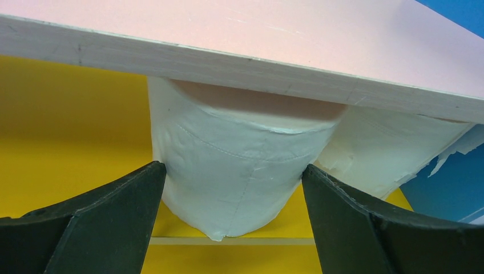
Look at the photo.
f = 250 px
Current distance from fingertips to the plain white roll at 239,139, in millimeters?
The gap is 49 millimeters.
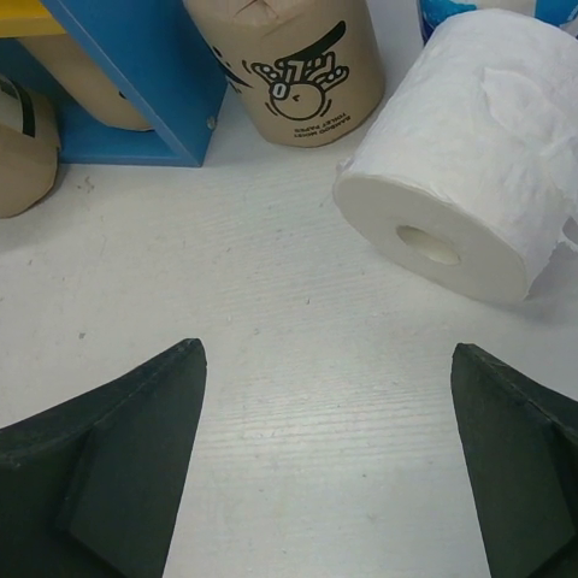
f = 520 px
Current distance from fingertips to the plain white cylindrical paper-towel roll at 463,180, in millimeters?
The gap is 106 millimeters.
